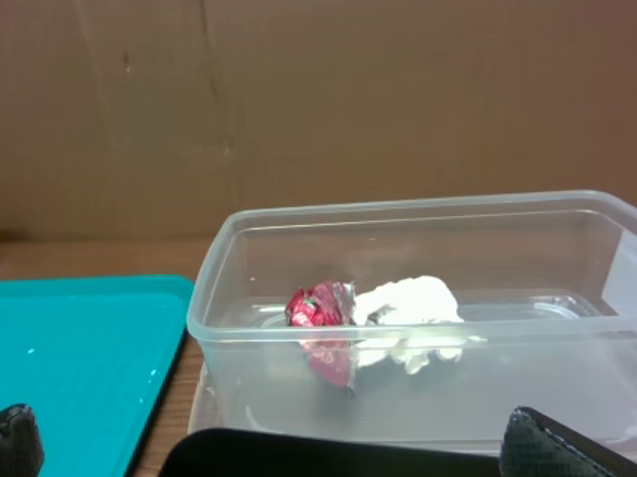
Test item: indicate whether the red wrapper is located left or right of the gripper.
Hmm, right.
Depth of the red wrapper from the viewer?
The red wrapper sits about 39.5 cm away.
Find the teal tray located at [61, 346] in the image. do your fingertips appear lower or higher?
In the image, the fingertips appear lower than the teal tray located at [61, 346].
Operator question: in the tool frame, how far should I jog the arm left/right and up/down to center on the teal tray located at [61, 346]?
Go 19.3 cm left and 19.1 cm down.
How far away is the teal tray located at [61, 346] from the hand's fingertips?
The teal tray is 40.1 cm away.
